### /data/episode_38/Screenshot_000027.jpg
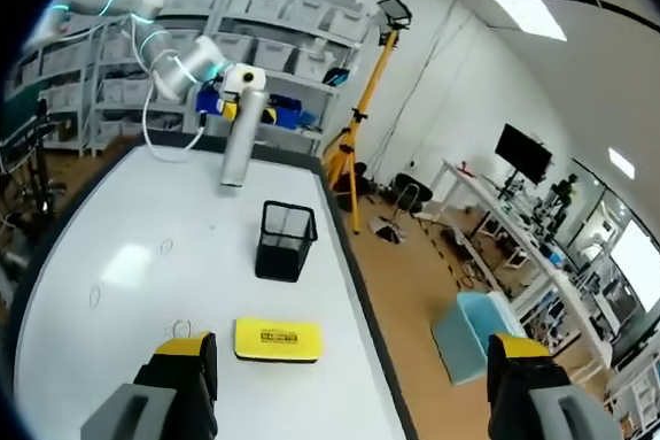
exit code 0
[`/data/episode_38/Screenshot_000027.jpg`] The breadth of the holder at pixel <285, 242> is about 0.071 m.
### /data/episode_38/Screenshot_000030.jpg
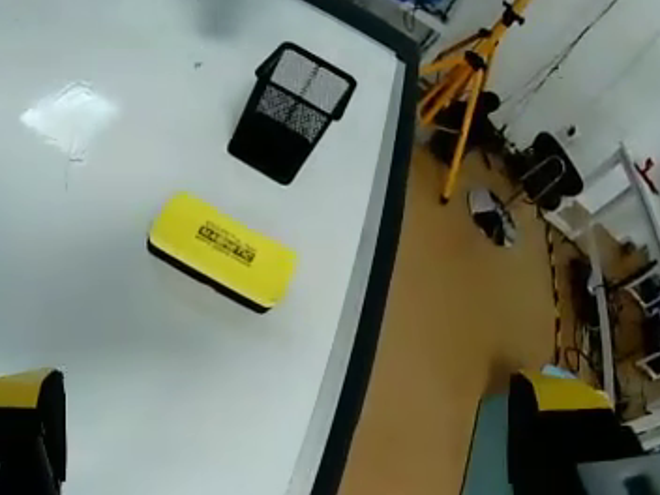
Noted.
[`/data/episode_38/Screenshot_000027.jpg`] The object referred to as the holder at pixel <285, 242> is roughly 0.119 m long.
